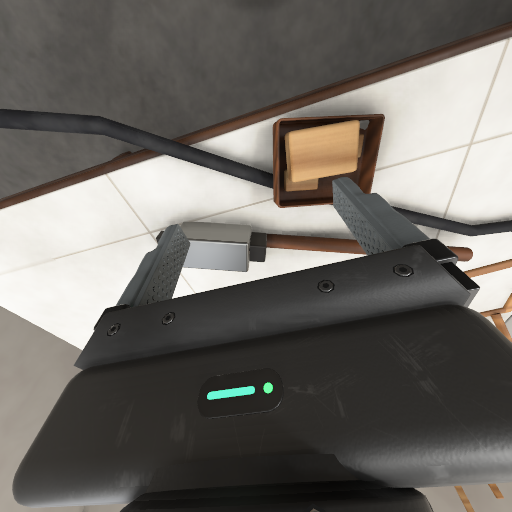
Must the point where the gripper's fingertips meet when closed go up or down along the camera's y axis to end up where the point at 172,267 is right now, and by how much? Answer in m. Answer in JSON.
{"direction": "down", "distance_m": 0.037}

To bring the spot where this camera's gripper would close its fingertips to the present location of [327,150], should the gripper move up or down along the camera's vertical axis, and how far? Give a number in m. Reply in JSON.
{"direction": "up", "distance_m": 0.103}

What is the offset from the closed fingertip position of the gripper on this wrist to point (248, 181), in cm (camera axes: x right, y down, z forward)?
(-1.1, -9.2, 18.9)

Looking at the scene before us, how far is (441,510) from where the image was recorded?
1.42m

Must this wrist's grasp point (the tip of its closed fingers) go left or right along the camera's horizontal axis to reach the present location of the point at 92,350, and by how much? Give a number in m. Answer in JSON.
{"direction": "left", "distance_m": 0.051}

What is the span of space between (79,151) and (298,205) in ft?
4.08

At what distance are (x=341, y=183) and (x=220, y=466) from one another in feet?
0.45

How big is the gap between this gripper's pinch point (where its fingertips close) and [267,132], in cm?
20.6

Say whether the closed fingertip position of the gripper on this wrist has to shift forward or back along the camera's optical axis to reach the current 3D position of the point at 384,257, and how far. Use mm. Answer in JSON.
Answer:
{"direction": "back", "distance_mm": 89}

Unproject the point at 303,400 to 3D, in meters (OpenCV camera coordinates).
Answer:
(0.009, 0.028, 0.040)

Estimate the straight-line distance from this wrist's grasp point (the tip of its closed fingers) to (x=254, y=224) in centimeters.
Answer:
24.4

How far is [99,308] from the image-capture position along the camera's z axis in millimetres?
546

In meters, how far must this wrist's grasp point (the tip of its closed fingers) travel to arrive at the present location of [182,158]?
0.21

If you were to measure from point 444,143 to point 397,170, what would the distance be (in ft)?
0.22

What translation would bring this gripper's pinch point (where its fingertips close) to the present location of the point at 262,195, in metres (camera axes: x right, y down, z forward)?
(0.012, -0.074, 0.205)

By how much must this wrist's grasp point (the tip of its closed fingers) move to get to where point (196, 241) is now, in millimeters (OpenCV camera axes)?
(-98, 6, 195)

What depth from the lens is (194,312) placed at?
2.59 inches

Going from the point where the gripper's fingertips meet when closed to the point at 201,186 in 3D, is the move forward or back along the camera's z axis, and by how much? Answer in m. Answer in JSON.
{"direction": "forward", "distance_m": 0.192}

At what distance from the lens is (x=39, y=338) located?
1.91 meters

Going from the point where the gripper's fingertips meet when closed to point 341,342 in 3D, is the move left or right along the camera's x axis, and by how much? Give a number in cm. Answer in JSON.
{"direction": "right", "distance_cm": 2.0}
